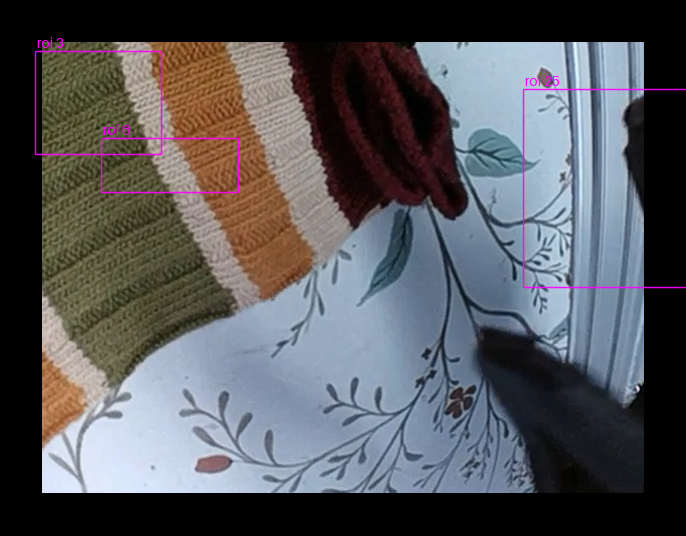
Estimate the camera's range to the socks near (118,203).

It's about 3.2 inches away.

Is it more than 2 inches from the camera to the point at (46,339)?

yes

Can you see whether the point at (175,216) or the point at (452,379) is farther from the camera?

The point at (452,379).

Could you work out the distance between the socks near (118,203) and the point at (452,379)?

It comes to 5.1 inches.

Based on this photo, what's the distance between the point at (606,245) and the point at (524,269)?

Around 2.3 inches.

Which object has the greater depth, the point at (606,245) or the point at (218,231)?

The point at (606,245) is farther.

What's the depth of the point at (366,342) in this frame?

Approximately 5.6 inches.

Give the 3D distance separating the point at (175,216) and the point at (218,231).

About 0.4 inches.

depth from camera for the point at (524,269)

About 6.6 inches.

